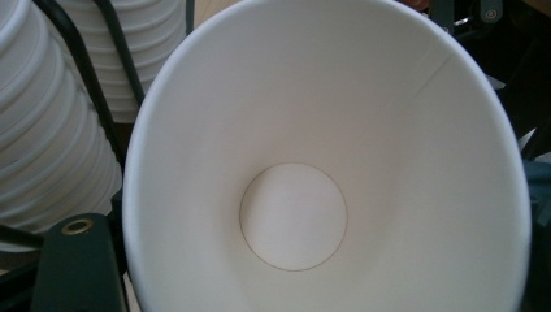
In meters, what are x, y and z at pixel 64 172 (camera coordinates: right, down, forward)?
(-0.097, 0.007, 0.129)

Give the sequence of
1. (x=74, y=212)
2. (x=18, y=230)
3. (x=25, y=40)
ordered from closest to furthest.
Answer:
(x=25, y=40), (x=18, y=230), (x=74, y=212)

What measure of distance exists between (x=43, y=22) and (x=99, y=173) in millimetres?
81

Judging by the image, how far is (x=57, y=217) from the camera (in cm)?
14.2

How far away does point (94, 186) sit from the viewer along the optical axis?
0.513ft

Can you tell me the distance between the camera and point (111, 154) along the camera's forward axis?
17.6cm

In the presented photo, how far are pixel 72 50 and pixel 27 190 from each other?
62 millimetres

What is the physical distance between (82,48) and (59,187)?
0.065 m

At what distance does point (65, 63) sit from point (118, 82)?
0.199 feet

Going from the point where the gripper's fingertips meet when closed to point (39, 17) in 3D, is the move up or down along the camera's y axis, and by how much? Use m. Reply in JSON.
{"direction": "up", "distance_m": 0.053}

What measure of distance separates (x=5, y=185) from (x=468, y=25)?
0.232m

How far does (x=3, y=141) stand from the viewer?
9.3 cm

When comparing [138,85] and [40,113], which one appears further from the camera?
[138,85]

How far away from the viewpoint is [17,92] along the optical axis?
3.54 inches

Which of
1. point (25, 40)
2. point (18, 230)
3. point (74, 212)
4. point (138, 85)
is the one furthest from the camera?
point (138, 85)

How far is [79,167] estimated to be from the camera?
0.138m

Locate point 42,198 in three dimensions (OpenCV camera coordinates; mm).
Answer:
(-104, 19, 125)

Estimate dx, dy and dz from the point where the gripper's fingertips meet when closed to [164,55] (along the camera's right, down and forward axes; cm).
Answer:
(-8.3, -6.9, 7.4)

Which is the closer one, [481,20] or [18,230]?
[18,230]

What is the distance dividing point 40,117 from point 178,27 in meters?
0.111

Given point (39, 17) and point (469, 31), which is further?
point (469, 31)

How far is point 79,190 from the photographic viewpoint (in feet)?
0.477

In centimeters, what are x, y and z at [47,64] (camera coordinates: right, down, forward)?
(-8.5, -3.4, 10.4)

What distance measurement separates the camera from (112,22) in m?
0.140

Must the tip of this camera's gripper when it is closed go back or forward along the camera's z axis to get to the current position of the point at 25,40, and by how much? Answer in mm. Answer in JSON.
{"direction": "back", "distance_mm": 21}

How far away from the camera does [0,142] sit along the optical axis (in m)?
0.093

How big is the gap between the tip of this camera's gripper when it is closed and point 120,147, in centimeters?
13.9
